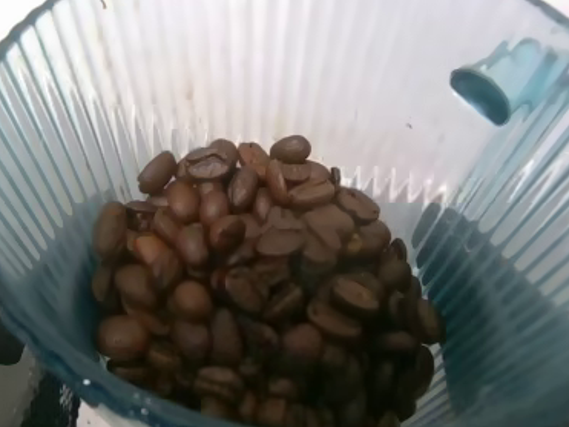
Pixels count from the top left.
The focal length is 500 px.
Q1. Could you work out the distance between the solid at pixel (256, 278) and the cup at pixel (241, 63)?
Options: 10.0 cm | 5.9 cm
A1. 5.9 cm

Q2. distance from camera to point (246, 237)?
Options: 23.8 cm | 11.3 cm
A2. 11.3 cm

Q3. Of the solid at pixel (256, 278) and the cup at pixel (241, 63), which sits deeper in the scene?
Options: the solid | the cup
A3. the cup

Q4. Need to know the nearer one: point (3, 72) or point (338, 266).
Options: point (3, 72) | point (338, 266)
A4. point (3, 72)

